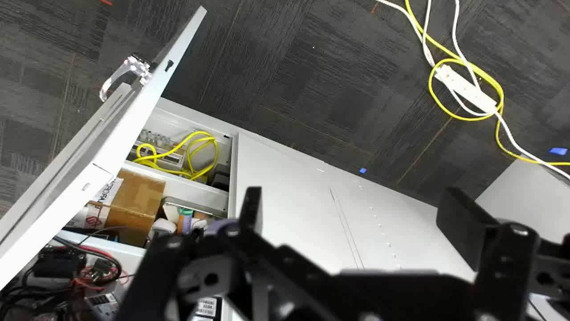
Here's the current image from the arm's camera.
Prompt: need distance the cardboard box located at (x=136, y=200) to the power strip located at (x=465, y=89)
Use centimetres. No need to be exact. Don't use digits.
Response: One hundred forty-seven centimetres.

Prompt: Is it the cardboard box located at (x=136, y=200) or the dark floor located at (x=285, y=67) that's farther from the camera?
Response: The dark floor.

Prompt: Quick one: depth of the spot at pixel (x=48, y=55), in centimetres? No need to be exact. Don't use digits.
Response: One hundred twenty-two centimetres.

Prompt: The power strip located at (x=465, y=89): how much farther than the spot at pixel (x=79, y=15), in centimetres? No need to be exact. Don't use digits.
Response: Thirty-seven centimetres.

